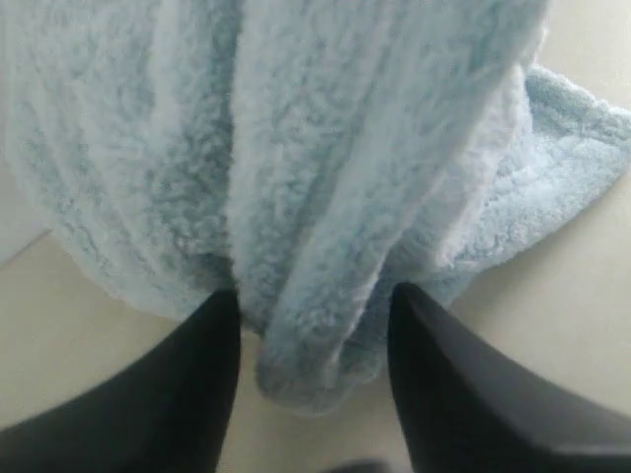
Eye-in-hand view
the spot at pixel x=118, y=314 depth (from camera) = 0.170 m
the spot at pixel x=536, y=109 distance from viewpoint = 0.178 m
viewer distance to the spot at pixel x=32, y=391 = 0.157 m
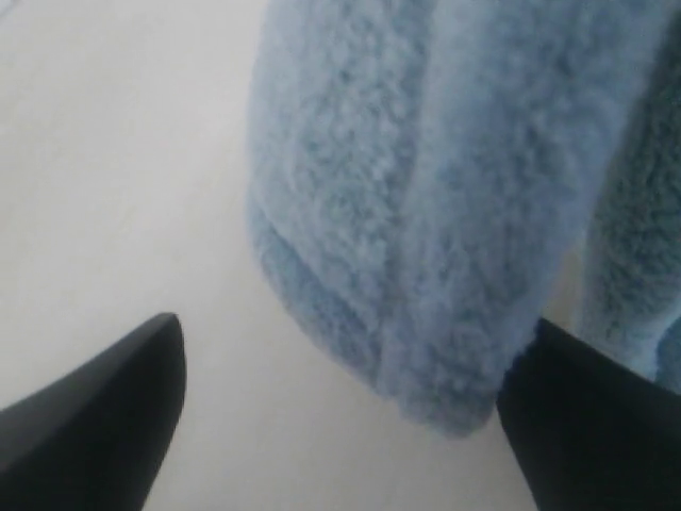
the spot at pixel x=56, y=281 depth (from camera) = 0.259 m
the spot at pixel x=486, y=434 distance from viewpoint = 0.210 m
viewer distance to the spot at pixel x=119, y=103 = 0.297 m
